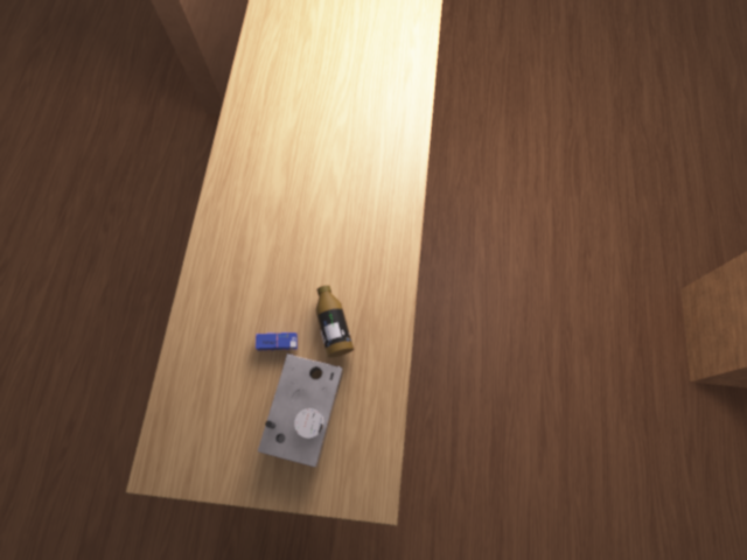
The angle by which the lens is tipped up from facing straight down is 20°.
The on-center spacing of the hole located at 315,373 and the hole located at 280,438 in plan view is 138 millimeters.
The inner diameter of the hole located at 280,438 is 19 millimeters.
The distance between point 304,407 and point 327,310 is 196 millimeters.
